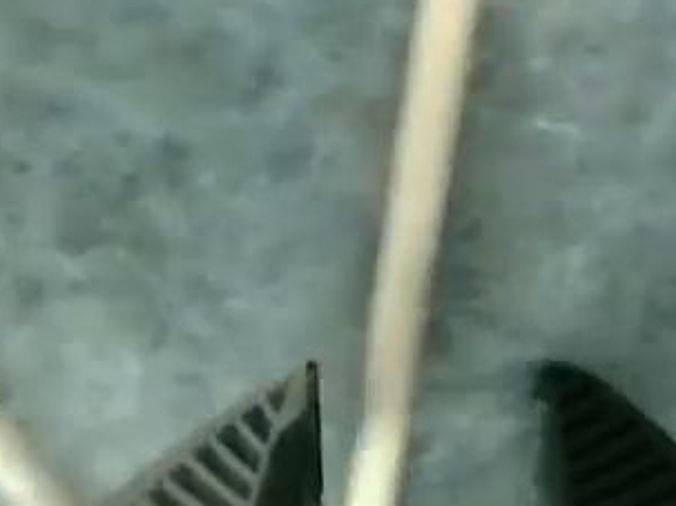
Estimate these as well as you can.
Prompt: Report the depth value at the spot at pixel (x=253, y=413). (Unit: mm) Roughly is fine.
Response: 114 mm.

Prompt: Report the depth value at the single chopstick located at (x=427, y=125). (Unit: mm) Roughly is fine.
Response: 111 mm.

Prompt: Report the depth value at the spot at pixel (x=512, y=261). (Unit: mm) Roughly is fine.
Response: 117 mm.

